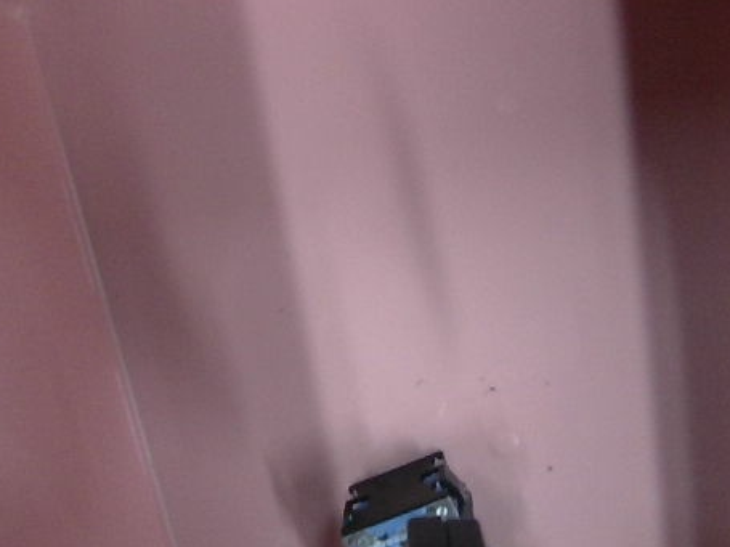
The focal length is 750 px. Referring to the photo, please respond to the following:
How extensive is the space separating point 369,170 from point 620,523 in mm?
133

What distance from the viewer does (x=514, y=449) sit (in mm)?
222

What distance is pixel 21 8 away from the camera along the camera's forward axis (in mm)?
197

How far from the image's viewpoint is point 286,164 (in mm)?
206

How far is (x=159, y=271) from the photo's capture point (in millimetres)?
213

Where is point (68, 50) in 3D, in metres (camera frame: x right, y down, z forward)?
(-0.078, -0.059, 0.200)

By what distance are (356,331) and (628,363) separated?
80 mm

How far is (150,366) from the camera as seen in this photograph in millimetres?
220

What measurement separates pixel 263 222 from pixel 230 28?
0.05 metres

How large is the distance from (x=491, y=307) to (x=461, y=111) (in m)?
0.06

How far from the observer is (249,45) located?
0.20 m

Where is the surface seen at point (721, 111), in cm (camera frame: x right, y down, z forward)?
(9.6, -4.3, 19.8)

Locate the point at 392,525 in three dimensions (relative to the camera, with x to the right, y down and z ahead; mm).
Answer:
(7, 68, 198)

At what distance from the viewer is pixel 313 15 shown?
0.20m

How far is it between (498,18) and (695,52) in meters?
0.05

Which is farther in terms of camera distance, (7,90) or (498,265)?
(498,265)

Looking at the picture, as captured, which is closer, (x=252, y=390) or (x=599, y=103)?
(x=599, y=103)

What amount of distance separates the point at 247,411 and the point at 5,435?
74 mm

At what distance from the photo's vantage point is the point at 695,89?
0.648ft

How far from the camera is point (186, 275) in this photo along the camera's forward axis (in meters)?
0.21

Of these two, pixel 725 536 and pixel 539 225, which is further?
pixel 725 536
